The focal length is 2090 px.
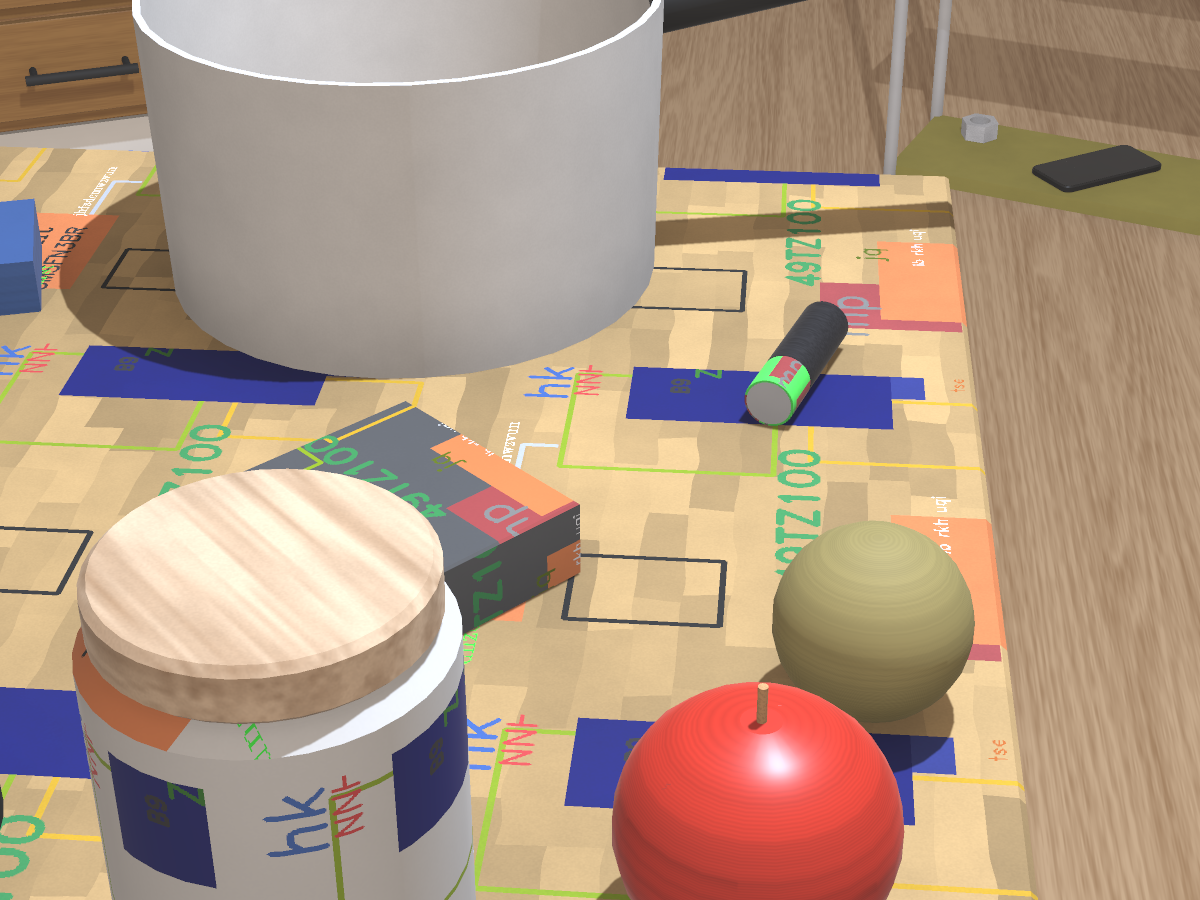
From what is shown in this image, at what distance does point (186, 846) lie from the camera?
0.438 metres

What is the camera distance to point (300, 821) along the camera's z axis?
1.421 feet

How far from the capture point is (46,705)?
604mm

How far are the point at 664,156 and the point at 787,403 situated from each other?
180.5cm

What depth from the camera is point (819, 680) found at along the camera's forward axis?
1.874 feet

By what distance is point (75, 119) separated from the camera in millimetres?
2282

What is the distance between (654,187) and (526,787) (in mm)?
315

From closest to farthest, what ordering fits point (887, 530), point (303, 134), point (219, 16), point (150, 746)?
point (150, 746), point (887, 530), point (303, 134), point (219, 16)

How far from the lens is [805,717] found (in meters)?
0.496

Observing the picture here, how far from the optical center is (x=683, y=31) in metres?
2.866

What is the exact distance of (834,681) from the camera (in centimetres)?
56.8

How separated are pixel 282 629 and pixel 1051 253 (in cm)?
194.4

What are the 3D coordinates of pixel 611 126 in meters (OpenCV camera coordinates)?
(0.004, -0.117, 0.756)

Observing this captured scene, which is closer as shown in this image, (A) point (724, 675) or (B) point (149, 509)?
(B) point (149, 509)

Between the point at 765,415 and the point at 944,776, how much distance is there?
19.3cm

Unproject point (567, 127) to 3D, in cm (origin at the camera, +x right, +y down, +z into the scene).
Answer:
(-1.1, -11.4, 73.8)
